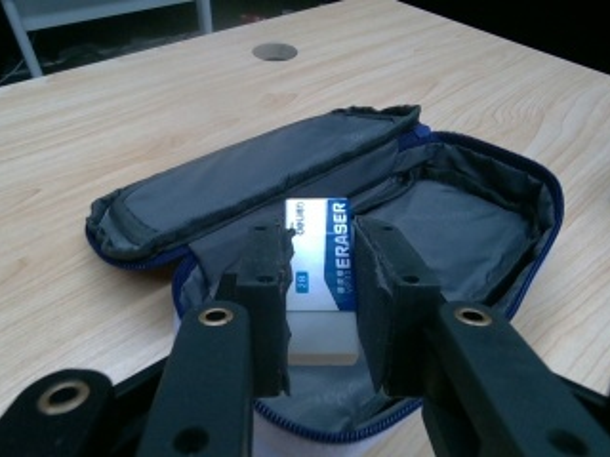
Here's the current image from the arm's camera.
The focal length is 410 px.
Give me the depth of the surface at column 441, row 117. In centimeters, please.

37.2cm from the camera.

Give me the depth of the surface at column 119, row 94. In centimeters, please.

37.2cm from the camera.

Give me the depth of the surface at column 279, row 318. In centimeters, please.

7.6cm from the camera.

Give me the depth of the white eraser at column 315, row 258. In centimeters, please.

9.9cm from the camera.

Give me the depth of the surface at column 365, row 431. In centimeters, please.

13.4cm from the camera.

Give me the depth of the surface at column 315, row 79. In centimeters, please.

41.1cm from the camera.

